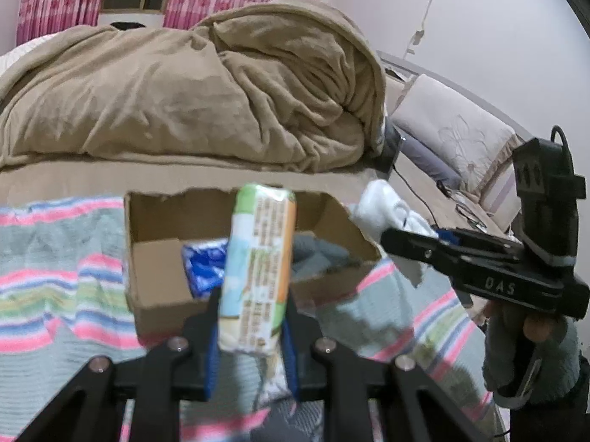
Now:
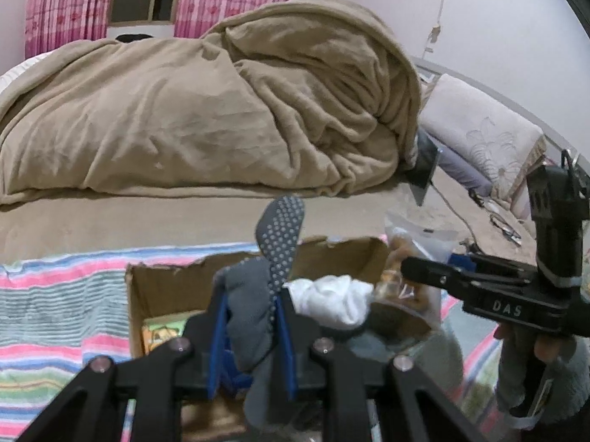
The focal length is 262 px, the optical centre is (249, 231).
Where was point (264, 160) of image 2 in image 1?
[238, 135]
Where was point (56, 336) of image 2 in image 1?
[55, 262]
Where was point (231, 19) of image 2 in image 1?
[219, 15]
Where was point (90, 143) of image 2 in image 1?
[91, 113]
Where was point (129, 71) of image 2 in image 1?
[125, 55]
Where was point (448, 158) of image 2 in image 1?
[419, 151]
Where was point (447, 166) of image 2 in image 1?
[417, 158]
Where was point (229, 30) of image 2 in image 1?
[216, 25]
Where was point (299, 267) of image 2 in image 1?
hidden
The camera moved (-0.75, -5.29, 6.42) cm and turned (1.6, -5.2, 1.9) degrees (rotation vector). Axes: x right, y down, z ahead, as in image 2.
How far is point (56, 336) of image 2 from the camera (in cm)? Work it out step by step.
In image 1: (55, 262)
Lens distortion: too large to triangulate
Estimated depth ≈ 18.6 cm
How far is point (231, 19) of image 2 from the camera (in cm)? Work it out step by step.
In image 1: (219, 15)
Lens distortion: too large to triangulate
Estimated depth ≈ 44.7 cm
